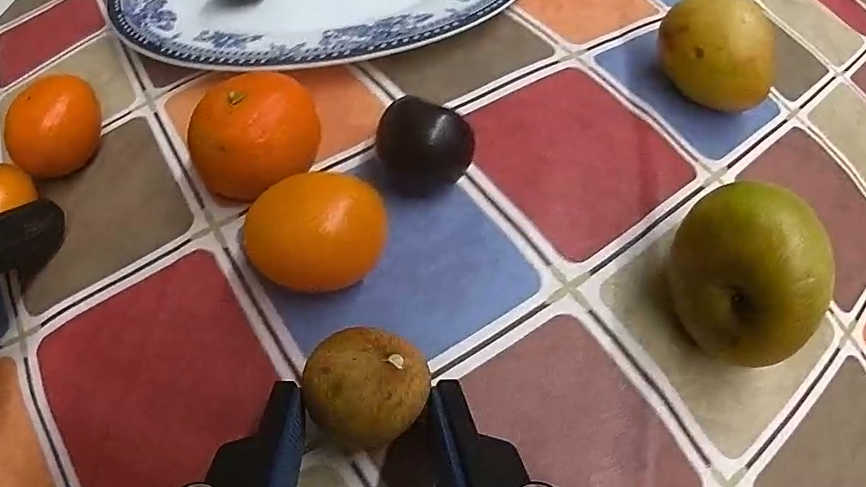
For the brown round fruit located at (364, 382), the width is 2.6 cm.
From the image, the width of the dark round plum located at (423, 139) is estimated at 2.8 cm.
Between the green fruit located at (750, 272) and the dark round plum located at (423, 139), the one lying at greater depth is the dark round plum.
